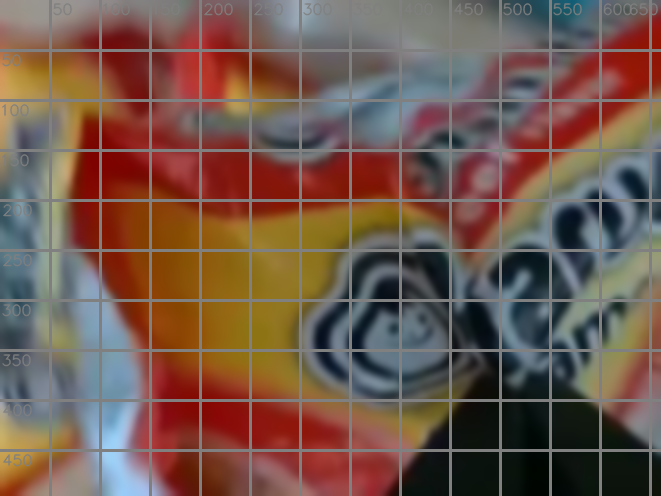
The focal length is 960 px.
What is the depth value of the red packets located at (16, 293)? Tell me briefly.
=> Around 27.4 centimetres.
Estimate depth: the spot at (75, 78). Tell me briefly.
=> It's roughly 25.9 centimetres from the lens.
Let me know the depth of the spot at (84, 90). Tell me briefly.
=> Estimated at 26.2 centimetres.
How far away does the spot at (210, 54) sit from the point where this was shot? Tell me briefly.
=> Around 24.3 centimetres.
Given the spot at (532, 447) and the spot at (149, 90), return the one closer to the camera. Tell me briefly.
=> the spot at (532, 447)
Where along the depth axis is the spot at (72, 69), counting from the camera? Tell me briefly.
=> Somewhere near 25.9 centimetres.
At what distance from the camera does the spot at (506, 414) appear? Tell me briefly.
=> I'd estimate 9.1 centimetres.
